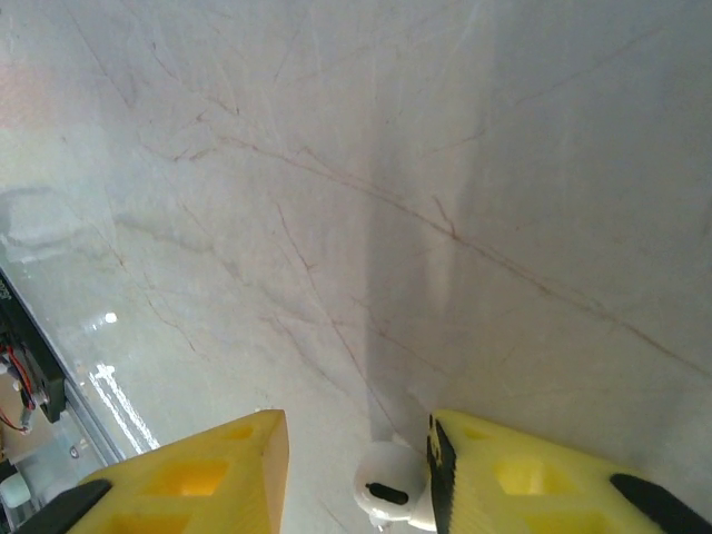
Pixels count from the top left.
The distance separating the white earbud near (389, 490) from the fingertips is 1.6 centimetres.
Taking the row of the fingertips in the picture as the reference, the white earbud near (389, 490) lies below it.
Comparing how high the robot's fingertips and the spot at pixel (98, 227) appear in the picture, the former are lower.
